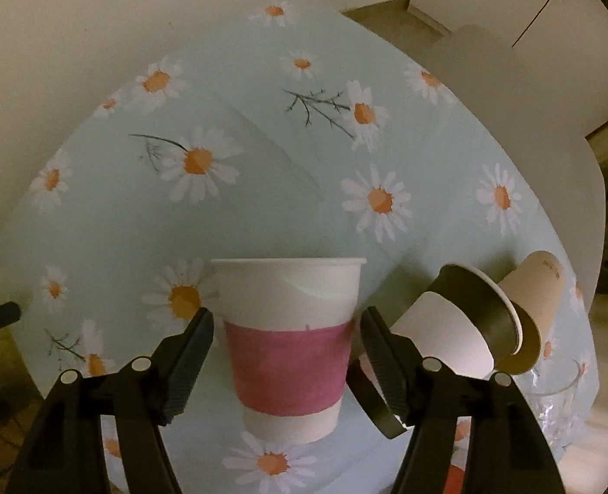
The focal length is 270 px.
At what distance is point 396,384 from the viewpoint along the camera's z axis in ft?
0.244

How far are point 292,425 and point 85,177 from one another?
0.768 ft

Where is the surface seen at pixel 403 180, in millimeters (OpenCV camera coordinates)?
(75, -49, 186)

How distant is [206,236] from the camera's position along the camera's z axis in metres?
0.165

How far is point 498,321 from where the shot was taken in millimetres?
104

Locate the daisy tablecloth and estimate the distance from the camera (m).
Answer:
[245, 201], 0.172 m

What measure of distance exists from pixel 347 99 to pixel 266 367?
0.662 feet

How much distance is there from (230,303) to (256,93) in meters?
0.169

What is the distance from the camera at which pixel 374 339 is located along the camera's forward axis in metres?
0.099

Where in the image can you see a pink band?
(288, 349)

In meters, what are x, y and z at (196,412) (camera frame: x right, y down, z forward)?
(-0.070, 0.113, 0.145)

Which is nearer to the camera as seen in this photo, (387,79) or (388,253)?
(388,253)

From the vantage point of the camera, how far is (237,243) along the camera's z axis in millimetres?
167

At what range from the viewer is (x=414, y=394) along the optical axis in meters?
0.068

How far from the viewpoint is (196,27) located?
199 mm

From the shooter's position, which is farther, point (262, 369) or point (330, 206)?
point (330, 206)

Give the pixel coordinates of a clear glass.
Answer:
[557, 396]

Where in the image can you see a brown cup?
[536,288]

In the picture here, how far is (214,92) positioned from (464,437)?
1.204 feet

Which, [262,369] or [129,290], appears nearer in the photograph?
[262,369]

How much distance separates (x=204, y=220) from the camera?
16.7 cm
